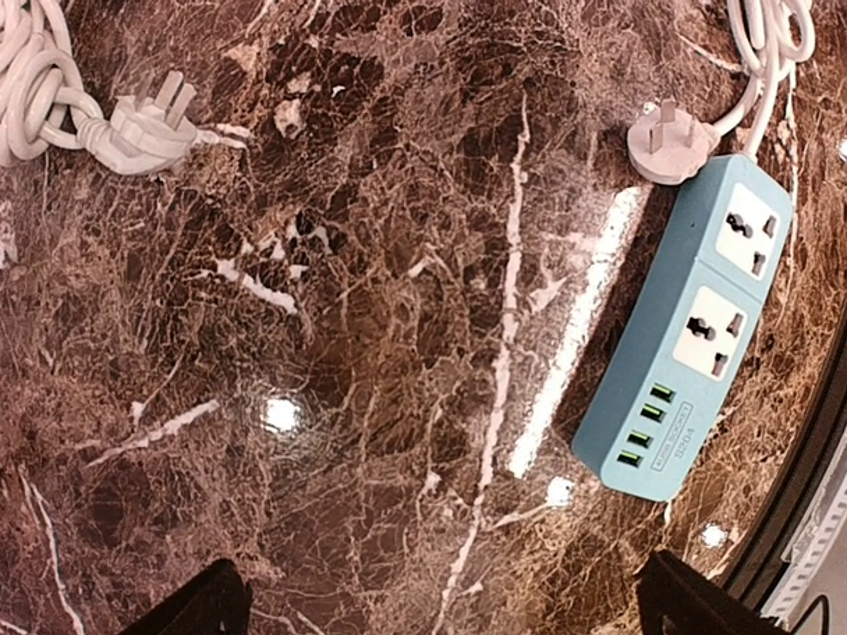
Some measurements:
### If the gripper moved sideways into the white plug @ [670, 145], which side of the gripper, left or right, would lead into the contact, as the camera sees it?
right

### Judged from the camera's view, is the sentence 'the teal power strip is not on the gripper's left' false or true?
true

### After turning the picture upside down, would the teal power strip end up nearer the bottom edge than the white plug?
no

